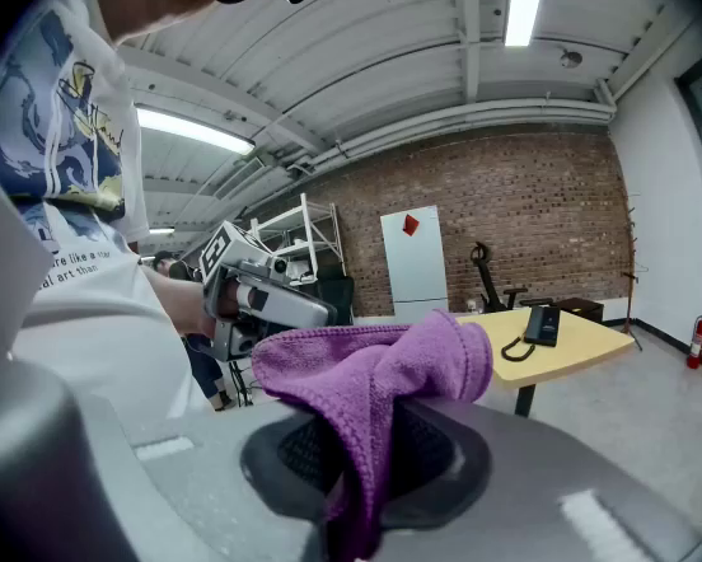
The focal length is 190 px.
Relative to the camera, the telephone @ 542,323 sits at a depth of 0.49 m.
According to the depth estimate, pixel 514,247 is 1.65 m from the camera.
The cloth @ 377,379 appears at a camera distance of 0.08 m.
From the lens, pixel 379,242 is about 2.38 m away.
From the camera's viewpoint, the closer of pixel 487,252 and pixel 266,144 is pixel 487,252.
